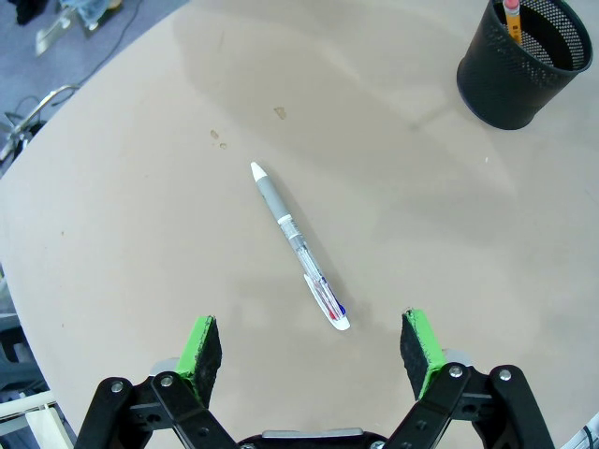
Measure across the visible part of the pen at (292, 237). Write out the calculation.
Real size ≈ 14.1 cm
Opposite edges: (250, 164), (344, 329)
Size in the image = sqrt((344 - 250)^2 + (329 - 164)^2) = 190 px
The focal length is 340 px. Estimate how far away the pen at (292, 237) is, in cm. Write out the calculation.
Distance from the camera = focal length * real size / size in the image = 340 * 14.1 / 190 = 25.2 cm
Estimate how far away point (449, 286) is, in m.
0.232
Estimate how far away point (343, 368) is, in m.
0.236
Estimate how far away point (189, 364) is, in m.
0.106
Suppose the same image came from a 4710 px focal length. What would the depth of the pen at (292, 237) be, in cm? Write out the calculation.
Distance from the camera = focal length * real size / size in the image = 4710 * 14.1 / 190 = 349.5 cm
